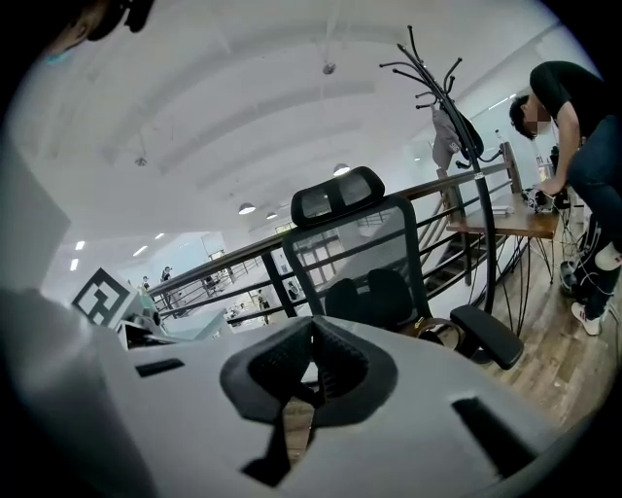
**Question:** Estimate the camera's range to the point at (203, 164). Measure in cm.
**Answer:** 305.8 cm

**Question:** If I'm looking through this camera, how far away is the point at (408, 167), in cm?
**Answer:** 345.7 cm

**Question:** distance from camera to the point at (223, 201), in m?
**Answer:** 4.444 m

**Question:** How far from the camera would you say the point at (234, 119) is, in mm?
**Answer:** 2327 mm

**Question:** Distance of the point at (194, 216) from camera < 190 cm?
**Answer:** no

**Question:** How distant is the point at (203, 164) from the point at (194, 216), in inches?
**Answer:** 87.9 in

